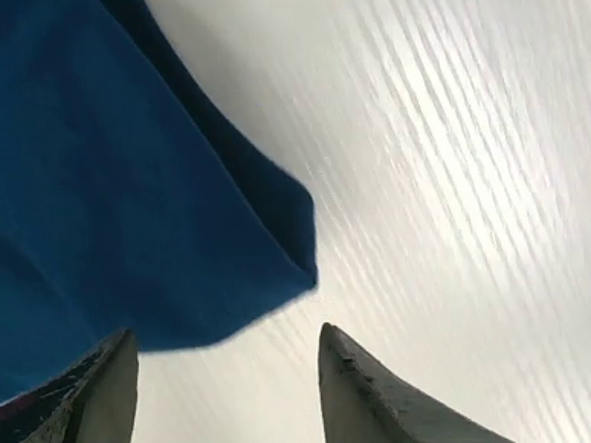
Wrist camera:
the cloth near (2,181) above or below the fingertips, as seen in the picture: Above
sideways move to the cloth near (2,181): Left: 7.6cm
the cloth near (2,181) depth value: 19.6cm
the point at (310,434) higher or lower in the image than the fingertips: Lower
